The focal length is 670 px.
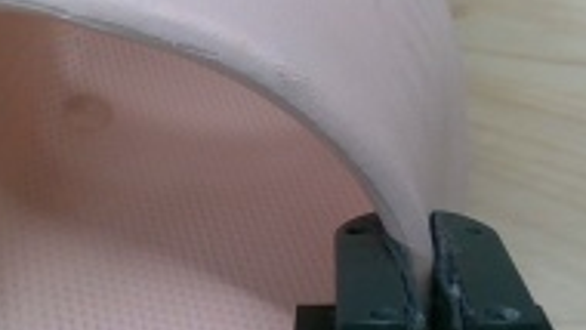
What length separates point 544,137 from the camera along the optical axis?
0.213 m

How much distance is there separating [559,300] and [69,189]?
0.461 ft

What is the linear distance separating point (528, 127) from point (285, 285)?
9.6cm

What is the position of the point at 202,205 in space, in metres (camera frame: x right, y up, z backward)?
(-0.025, -0.012, -0.192)

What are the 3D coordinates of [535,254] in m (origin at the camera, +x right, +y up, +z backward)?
(0.073, -0.027, -0.195)

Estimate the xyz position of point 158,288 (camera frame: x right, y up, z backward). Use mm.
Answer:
(-36, -34, -182)

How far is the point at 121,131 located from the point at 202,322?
57 millimetres

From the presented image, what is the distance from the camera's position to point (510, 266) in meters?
0.087

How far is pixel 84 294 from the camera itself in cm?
17.7

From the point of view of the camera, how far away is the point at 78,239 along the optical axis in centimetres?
18.2

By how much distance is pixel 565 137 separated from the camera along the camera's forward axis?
212 millimetres

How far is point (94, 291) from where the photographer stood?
0.583 ft

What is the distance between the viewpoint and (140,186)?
190 mm

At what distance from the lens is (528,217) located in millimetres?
201

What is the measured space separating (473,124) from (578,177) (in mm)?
38

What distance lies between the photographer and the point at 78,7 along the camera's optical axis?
0.086 metres
